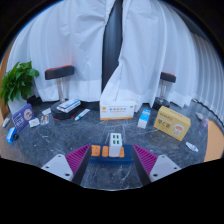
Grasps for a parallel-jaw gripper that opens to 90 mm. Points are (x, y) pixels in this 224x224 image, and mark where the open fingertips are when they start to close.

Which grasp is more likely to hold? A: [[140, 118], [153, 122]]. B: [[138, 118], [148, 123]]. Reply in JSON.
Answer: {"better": "B", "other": "blocked"}

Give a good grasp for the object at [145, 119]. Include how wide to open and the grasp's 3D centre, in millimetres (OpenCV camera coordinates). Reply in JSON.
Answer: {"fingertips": [[137, 118], [149, 123]], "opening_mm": 69, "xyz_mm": [157, 48, 419]}

